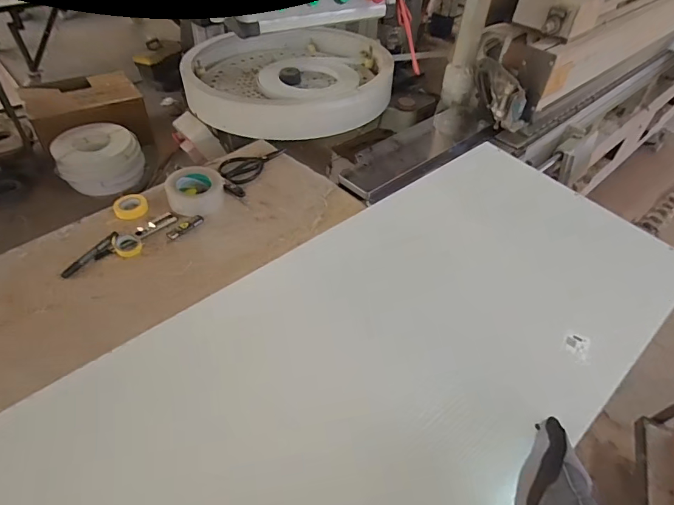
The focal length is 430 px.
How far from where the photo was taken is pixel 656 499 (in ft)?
4.018

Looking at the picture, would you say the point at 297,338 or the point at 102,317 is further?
the point at 102,317

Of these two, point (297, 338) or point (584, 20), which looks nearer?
point (297, 338)

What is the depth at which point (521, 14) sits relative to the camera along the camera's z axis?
109.8 cm

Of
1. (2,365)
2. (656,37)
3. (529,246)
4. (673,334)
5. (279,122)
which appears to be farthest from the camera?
(673,334)

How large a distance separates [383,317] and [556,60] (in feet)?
2.733

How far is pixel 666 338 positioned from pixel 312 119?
2.010 metres

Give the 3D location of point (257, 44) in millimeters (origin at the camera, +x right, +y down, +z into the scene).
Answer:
(-293, -768, 1565)

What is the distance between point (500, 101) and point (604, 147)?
1.462 meters

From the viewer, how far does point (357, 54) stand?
5.251ft

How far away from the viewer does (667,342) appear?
2.023m

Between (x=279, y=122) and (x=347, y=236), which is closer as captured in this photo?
(x=347, y=236)

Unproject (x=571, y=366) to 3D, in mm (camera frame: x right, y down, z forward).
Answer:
(388, 189, 703)

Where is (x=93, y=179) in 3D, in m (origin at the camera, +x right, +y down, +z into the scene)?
(-1.310, -0.390, 2.286)

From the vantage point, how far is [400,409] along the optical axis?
661 mm

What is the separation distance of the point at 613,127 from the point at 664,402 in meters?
1.296

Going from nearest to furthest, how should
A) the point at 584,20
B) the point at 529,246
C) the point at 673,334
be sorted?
the point at 529,246 → the point at 584,20 → the point at 673,334

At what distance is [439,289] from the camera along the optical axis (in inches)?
29.39

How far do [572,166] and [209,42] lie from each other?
4.171ft

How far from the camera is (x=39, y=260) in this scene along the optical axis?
0.822m

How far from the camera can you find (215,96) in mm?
1271

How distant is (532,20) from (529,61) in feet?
0.315

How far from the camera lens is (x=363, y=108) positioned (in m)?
1.315
